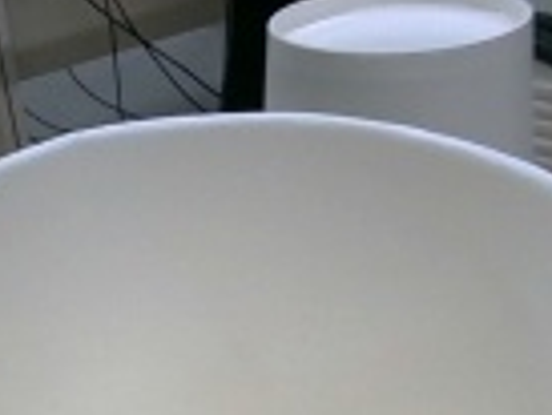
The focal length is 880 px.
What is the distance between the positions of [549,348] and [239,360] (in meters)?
0.034

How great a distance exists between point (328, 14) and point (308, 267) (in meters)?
0.111

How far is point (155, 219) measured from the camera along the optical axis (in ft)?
0.310

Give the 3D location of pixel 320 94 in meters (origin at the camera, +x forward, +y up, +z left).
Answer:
(0.177, 0.022, -0.008)

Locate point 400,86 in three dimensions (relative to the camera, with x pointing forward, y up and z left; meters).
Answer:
(0.171, 0.022, -0.023)

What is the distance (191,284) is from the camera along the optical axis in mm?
98

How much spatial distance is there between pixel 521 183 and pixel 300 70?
0.324 ft

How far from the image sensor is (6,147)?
1.658 m

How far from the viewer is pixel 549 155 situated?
0.815 ft

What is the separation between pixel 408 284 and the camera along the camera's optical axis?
3.68 inches

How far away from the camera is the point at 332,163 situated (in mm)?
92

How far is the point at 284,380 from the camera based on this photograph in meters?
0.102

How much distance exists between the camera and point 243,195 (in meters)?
0.095

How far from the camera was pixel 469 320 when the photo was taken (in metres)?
0.091

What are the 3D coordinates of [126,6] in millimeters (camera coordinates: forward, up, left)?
(1641, 378, 283)

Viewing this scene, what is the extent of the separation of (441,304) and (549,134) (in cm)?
16.7

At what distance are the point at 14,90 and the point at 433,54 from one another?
5.028 ft
